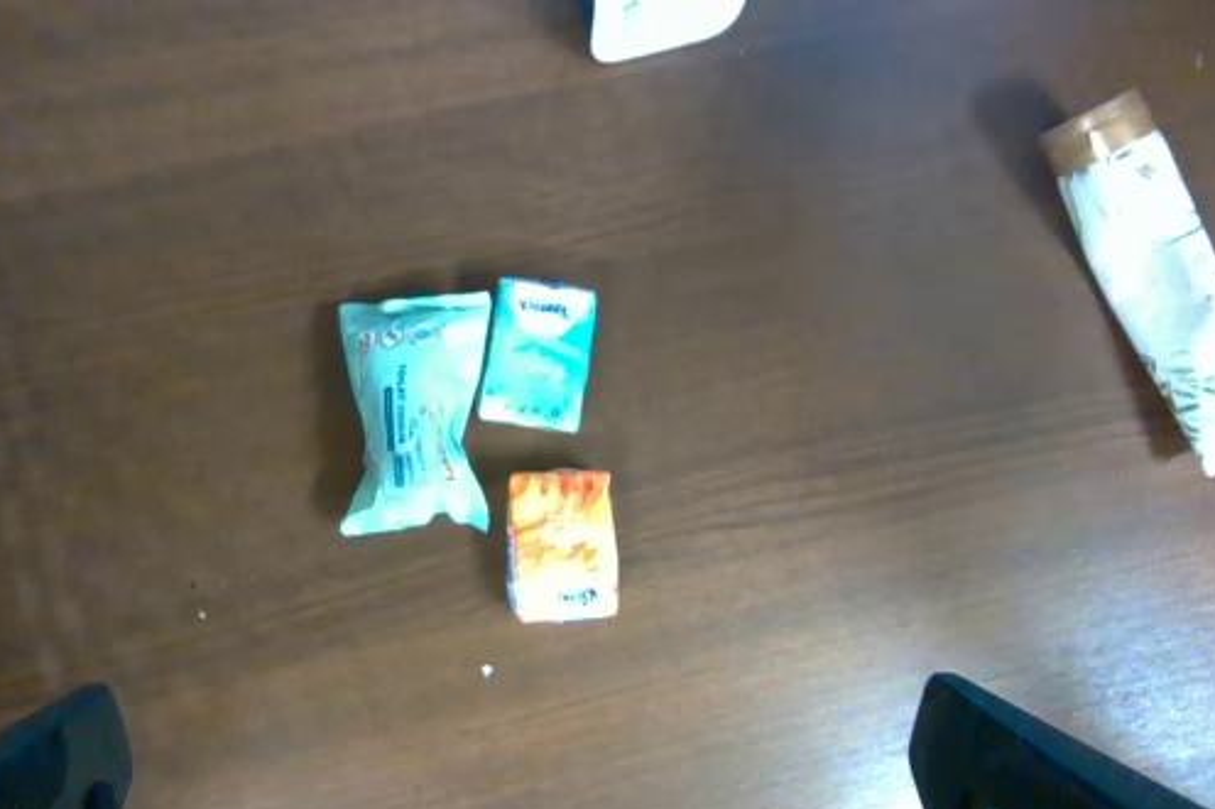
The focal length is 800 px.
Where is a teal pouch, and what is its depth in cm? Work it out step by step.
Pixel: (542, 332)
Edges: (528, 424), (551, 286)
Apparent size = √((551 - 528)² + (424 - 286)²) = 140 px
True size ≈ 7.3 cm
Depth = focal length × true size / apparent size = 800 × 7.3 / 140 = 41.7 cm
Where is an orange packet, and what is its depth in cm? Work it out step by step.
Pixel: (559, 501)
Edges: (563, 471), (563, 621)
Apparent size = 621 - 471 = 150 px
True size ≈ 7.6 cm
Depth = focal length × true size / apparent size = 800 × 7.6 / 150 = 40.5 cm
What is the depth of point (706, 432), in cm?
44.3
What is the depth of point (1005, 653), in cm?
44.4
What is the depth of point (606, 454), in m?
0.438
